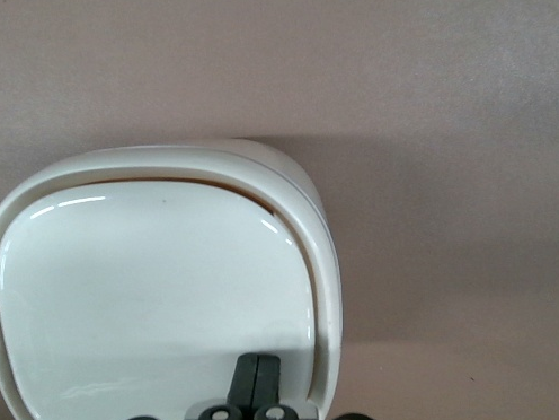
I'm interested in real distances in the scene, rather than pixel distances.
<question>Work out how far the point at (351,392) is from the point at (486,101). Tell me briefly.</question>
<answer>Just about 209 mm.</answer>
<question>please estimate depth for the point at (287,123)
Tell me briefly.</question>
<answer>Depth: 258 mm.</answer>
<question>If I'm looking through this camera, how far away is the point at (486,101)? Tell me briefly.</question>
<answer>247 mm from the camera.</answer>
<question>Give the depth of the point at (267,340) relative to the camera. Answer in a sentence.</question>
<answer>The point at (267,340) sits about 149 mm away.</answer>
